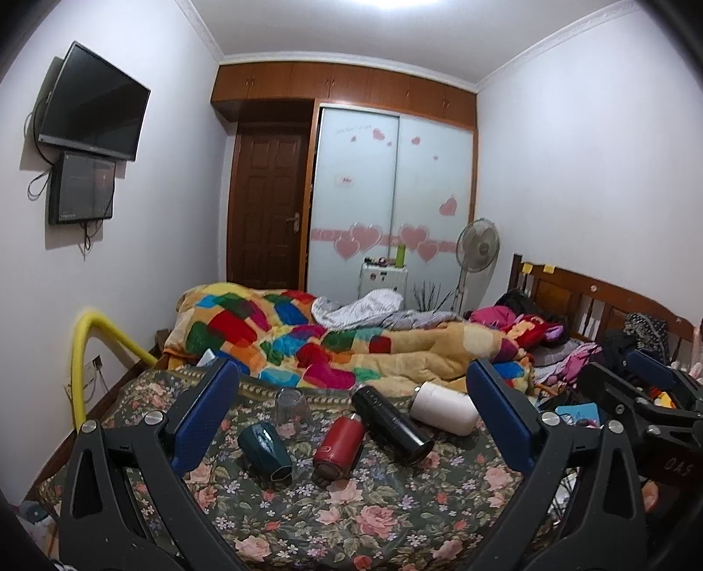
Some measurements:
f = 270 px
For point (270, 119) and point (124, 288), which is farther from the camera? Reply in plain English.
Point (270, 119), I'd say.

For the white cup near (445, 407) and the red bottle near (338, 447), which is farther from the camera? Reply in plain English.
The white cup, I'd say.

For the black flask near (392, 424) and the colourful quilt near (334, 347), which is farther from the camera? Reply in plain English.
The colourful quilt, I'd say.

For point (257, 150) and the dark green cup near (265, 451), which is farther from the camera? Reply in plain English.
Point (257, 150), I'd say.

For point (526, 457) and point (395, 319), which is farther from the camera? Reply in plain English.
Point (395, 319), I'd say.

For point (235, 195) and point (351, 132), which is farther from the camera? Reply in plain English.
Point (235, 195), I'd say.

